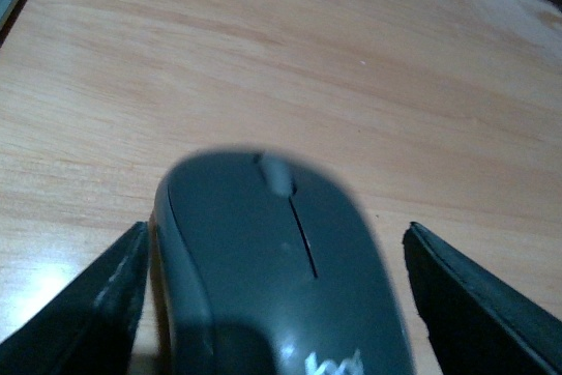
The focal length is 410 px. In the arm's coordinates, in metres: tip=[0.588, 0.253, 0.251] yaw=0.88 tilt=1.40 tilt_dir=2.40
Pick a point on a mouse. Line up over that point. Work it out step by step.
Mouse: at (271, 295)
Spot straight below the gripper: (271, 238)
Offset right in the image ≈ -0.002 m
Offset up in the image ≈ -0.017 m
Image right, in the arm's axes = (cos(yaw), sin(yaw)) = (cos(0.88), sin(0.88)) = (0.637, 0.771)
Image up, in the arm's axes = (-sin(yaw), cos(yaw)) = (-0.771, 0.637)
Move = offset right * image right + offset up * image up = -0.002 * (0.637, 0.771) + (-0.017) * (-0.771, 0.637) = (0.012, -0.012) m
New position = tip + move = (0.588, 0.253) + (0.012, -0.012) = (0.600, 0.241) m
Distance to move = sqrt(0.012^2 + (-0.012)^2) = 0.017 m
Lined up before the move (within 0.02 m)? 0.017 < 0.02, so yes
